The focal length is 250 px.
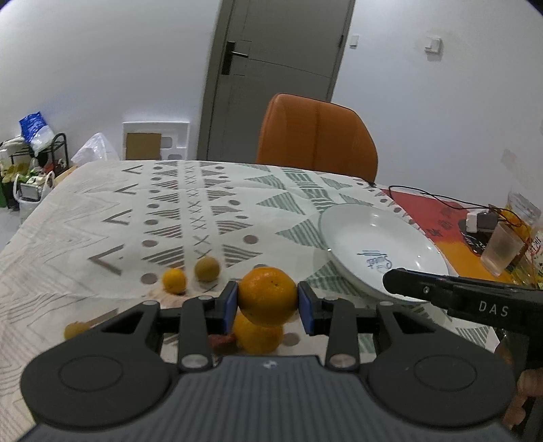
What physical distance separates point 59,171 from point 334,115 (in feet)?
5.60

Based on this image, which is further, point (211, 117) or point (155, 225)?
point (211, 117)

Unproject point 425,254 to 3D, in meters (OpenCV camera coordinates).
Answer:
(0.239, 0.042, 0.333)

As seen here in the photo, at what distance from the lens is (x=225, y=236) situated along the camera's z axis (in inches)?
12.02

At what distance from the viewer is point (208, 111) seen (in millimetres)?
1484

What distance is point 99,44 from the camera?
98.7 centimetres

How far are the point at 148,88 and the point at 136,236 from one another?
4.814 ft

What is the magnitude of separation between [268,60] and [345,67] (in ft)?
1.74

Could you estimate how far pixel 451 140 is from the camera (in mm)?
785

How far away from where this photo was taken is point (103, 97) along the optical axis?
47.56 inches

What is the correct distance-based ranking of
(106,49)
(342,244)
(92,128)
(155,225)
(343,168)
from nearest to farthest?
1. (155,225)
2. (342,244)
3. (343,168)
4. (106,49)
5. (92,128)

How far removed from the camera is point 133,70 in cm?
118.0

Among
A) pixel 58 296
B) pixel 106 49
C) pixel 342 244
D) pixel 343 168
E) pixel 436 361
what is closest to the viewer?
pixel 436 361

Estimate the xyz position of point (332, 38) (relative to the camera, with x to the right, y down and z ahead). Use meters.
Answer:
(0.436, -1.305, 1.349)

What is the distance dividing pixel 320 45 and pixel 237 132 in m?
0.86

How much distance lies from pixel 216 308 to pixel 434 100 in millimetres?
1197

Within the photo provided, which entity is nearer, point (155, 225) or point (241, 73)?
point (155, 225)

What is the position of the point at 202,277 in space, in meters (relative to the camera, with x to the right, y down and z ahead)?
(-0.067, 0.050, 0.245)

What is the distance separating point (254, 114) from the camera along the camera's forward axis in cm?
157.5

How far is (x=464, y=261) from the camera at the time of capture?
0.41 meters

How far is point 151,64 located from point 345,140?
1265 mm

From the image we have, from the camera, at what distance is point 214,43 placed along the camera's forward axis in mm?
1227

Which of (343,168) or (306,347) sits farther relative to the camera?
(343,168)
